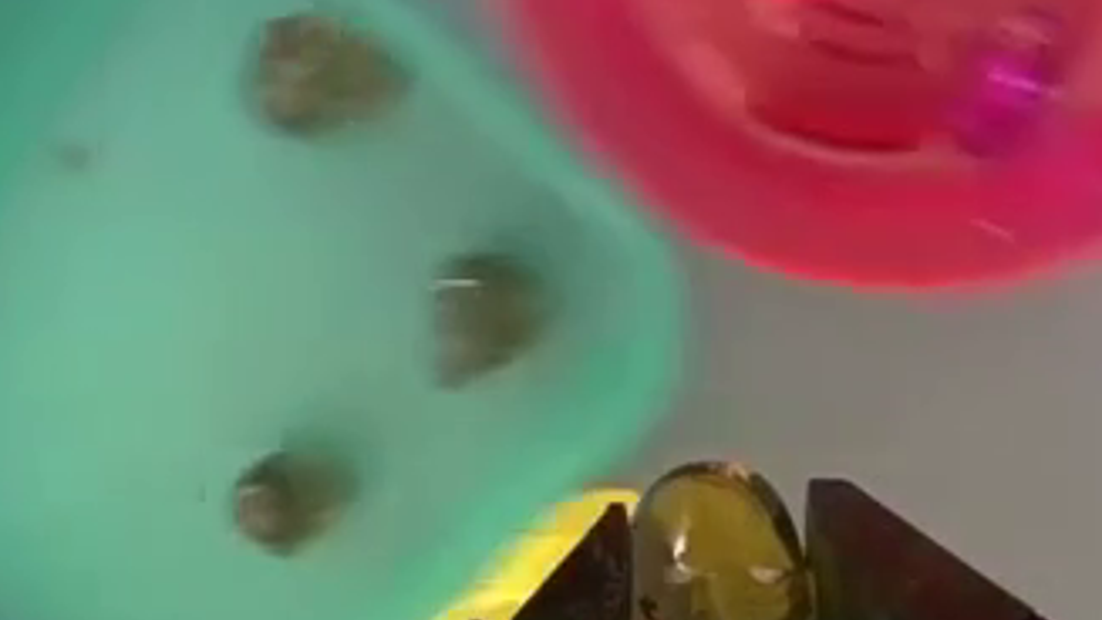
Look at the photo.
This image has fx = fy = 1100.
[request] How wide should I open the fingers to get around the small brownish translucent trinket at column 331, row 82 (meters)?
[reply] 0.027 meters.
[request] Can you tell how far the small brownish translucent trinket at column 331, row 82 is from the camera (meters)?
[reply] 0.194 meters.
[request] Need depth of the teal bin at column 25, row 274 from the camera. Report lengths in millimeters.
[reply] 225 millimeters.
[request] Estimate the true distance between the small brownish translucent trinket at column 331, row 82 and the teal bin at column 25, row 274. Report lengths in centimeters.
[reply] 8.3 centimeters.
